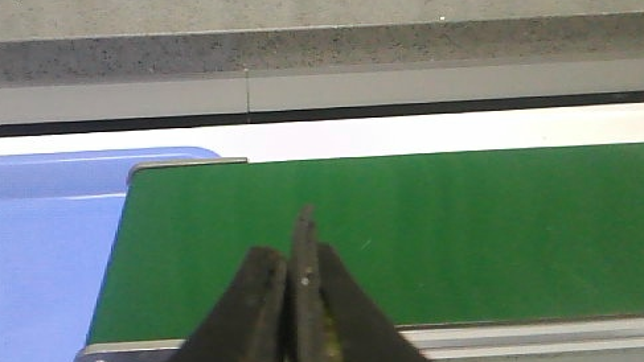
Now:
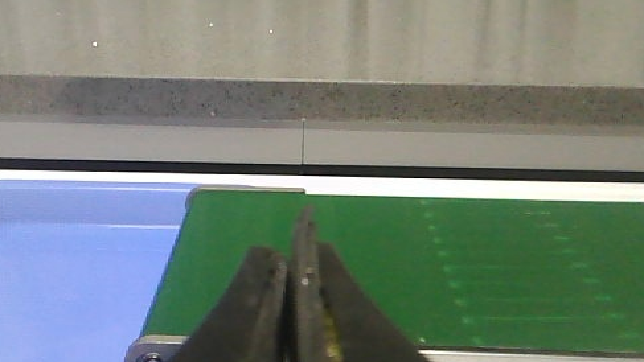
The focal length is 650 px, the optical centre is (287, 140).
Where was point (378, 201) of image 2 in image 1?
[321, 165]
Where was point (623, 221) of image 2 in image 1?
[557, 168]
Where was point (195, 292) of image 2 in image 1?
[139, 287]
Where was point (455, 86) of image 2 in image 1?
[397, 26]
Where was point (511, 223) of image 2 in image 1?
[450, 180]
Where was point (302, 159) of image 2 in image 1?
[247, 107]
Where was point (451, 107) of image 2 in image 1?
[394, 47]
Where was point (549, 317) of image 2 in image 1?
[483, 283]
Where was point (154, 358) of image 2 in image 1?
out of view
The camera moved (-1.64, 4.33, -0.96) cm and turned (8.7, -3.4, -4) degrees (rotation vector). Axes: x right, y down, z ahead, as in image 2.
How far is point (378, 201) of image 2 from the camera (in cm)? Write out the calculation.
Same point in image 1: (321, 165)
Lens distortion: small
With the camera's turn undone = (321, 165) rotated by (-8.7, 3.4, 4) degrees = (355, 269)
Shift in y = 269 - 201 = 68 px
Pixels from centre = 269 - 140 = 129 px
Depth = (focal length × move down - pixels from centre × move ahead) / shift = (650 × 4.33 - 129 × (-0.96)) / 68 = (2814.5 - (-123.84)) / 68 = 2938.34 / 68 = 43.2 cm
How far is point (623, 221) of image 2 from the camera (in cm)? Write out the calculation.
Same point in image 1: (557, 168)
Lens distortion: small
With the camera's turn undone = (557, 168) rotated by (-8.7, 3.4, 4) degrees = (603, 292)
Shift in y = 292 - 221 = 71 px
Pixels from centre = 292 - 140 = 152 px
Depth = (focal length × move down - pixels from centre × move ahead) / shift = (650 × 4.33 - 152 × (-0.96)) / 71 = (2814.5 - (-145.92)) / 71 = 2960.42 / 71 = 41.7 cm
